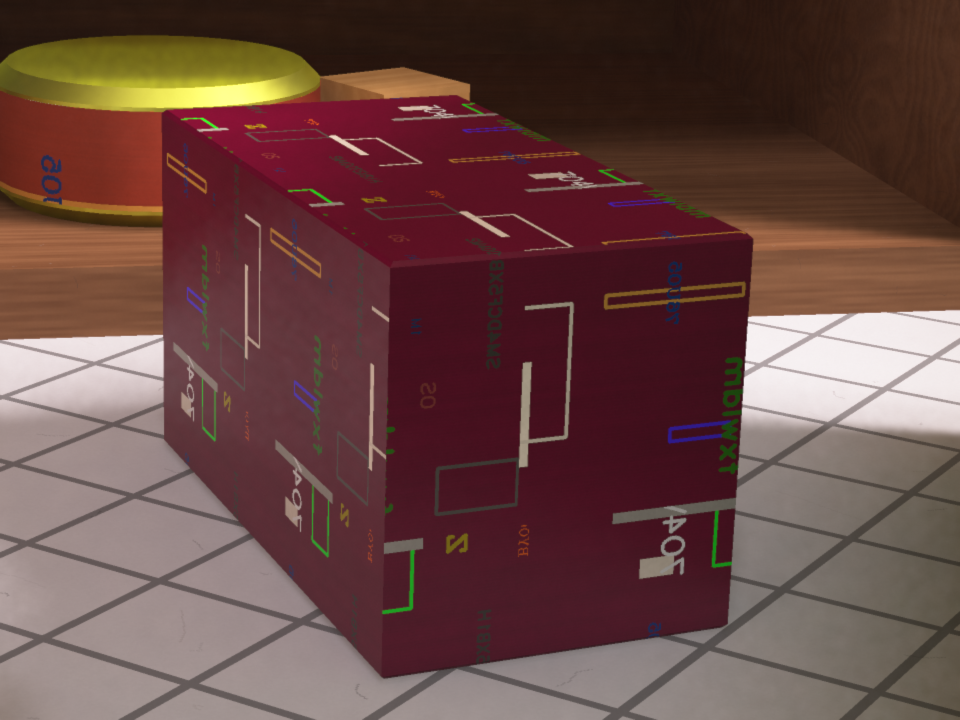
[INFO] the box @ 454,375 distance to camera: 37.7 centimetres
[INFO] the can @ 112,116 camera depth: 58.6 centimetres
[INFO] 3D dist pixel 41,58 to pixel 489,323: 28.0 centimetres
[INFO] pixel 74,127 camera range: 58.9 centimetres
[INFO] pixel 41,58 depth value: 62.2 centimetres
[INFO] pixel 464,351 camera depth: 37.7 centimetres
